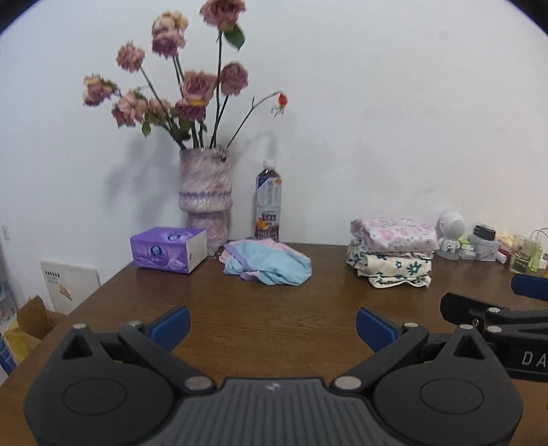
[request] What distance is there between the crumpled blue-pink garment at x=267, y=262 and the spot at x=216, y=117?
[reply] Roughly 321 mm
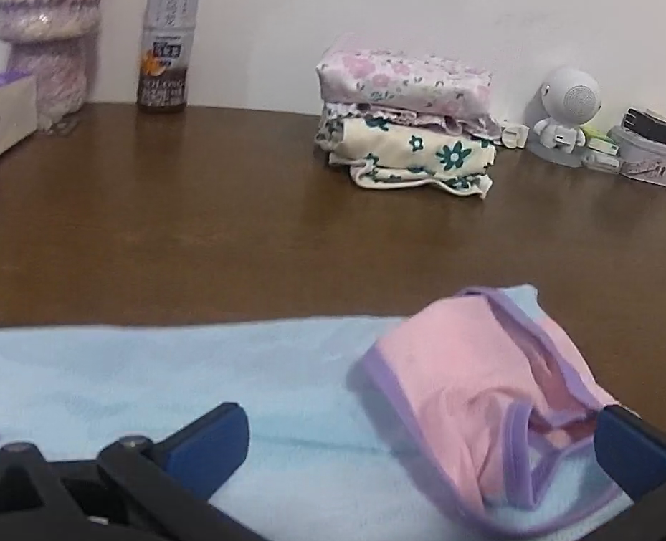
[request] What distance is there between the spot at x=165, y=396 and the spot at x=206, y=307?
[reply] Roughly 85 mm
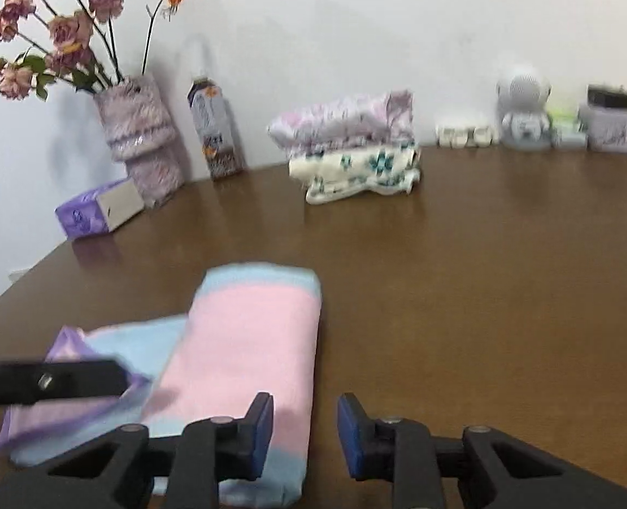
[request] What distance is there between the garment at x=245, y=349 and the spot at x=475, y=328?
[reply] Roughly 145 mm
